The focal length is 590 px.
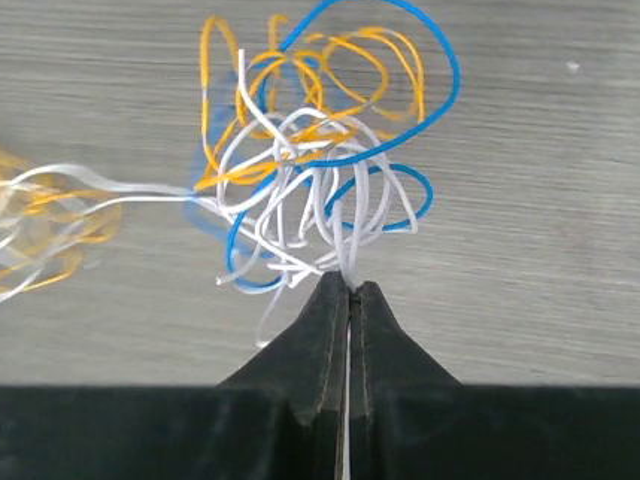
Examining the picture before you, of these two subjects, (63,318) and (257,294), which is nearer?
(257,294)

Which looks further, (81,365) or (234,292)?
(81,365)

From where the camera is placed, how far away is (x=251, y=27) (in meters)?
0.25

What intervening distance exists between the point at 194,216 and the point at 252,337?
6.8 cm

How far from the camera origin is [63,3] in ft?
0.89

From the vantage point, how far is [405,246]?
267 mm

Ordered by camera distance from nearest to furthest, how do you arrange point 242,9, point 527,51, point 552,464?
point 552,464 → point 527,51 → point 242,9

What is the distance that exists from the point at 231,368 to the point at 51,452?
0.935 ft

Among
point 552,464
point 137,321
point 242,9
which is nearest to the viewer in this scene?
point 552,464

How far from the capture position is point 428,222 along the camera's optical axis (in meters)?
0.26

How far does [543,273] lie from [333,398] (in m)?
0.20

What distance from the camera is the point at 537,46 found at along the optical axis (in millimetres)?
227

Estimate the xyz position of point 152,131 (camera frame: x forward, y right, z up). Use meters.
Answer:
(0.281, -0.079, 0.051)

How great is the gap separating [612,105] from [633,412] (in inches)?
8.93

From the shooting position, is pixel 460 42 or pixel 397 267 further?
pixel 397 267

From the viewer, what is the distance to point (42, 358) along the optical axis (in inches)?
13.44

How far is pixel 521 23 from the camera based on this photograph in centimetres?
22.6

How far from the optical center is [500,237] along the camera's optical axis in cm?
25.5

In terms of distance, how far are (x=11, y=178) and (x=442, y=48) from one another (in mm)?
226

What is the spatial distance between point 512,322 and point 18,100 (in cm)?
26.1

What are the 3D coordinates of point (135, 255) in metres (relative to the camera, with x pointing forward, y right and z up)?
(0.305, -0.094, -0.008)

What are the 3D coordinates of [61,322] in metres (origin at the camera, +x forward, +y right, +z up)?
(0.330, -0.141, -0.045)

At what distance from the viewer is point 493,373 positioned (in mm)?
276
